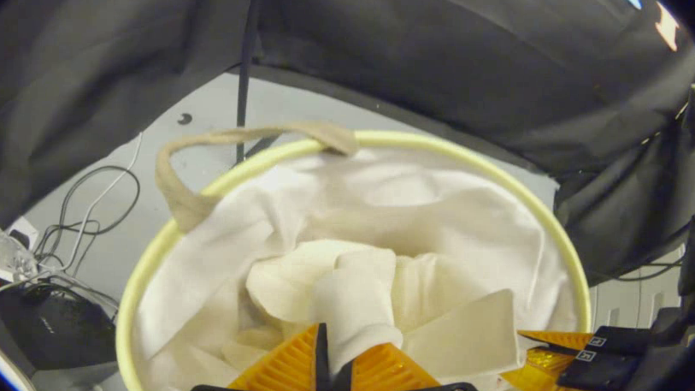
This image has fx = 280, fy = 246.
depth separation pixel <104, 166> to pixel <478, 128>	16.5 in
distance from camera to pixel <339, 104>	36.7 in
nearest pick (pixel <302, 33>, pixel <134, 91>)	pixel <134, 91>
